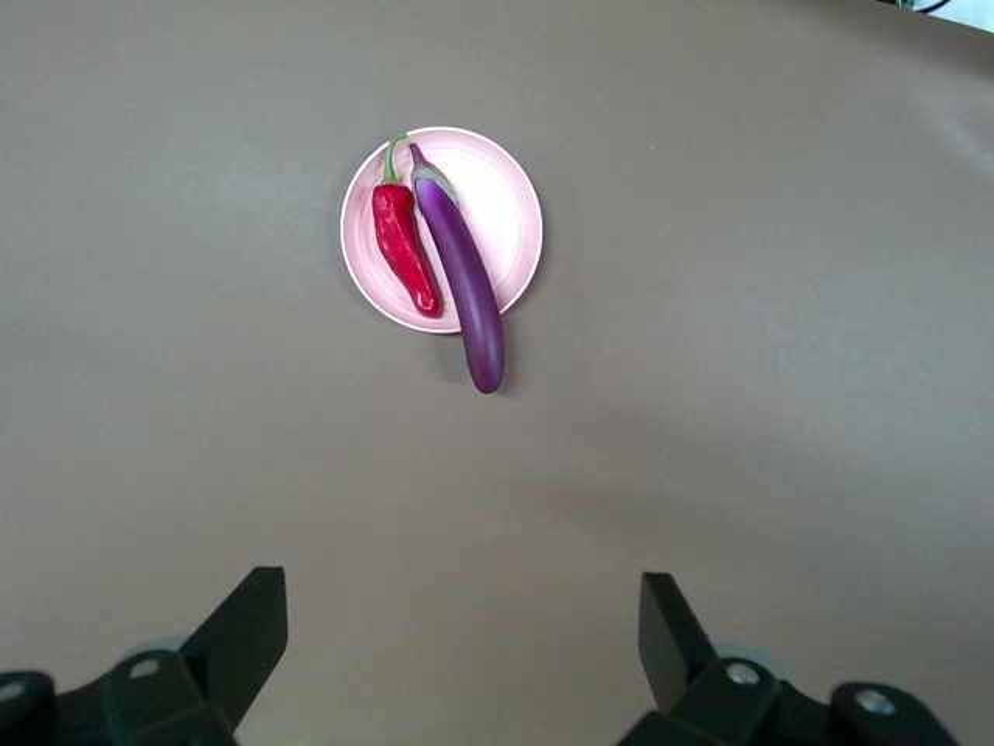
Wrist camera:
**How much higher or lower than the tool line is the eggplant, as seen by the wrist camera? Reply in plain English.**
Jog 9.2 cm up.

**Ignoring left-right and up-down, how far ahead of the fingers along the gripper's pointing direction is the eggplant? Reply in plain English.**
40.4 cm in the pointing direction.

